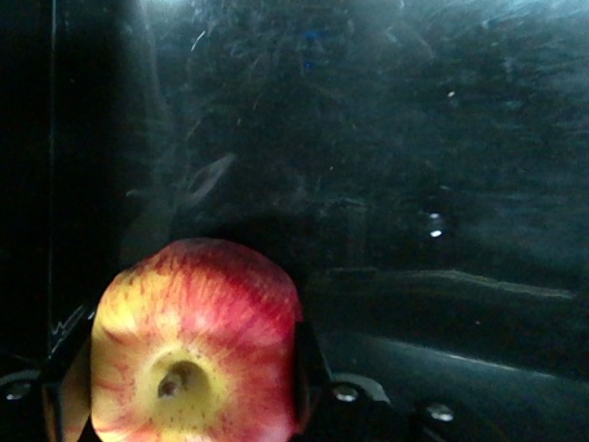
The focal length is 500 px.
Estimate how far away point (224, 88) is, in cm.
17.8
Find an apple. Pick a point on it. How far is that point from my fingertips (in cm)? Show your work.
Where the fingertips would meet: at (194, 361), depth ≈ 16.4 cm
Apple: at (191, 357), depth ≈ 13.4 cm
Ahead = object depth - fingertip depth = 13.4 - 16.4 = -3.0 cm
Right of the fingertips ≈ 0.1 cm
Down from the fingertips ≈ -1.3 cm
Straight-line distance = sqrt(ahead^2 + right^2 + down^2) = sqrt((-3.0)^2 + 0.1^2 + (-1.3)^2) = 3.3 cm
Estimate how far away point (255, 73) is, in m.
0.174
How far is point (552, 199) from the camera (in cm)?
16.5
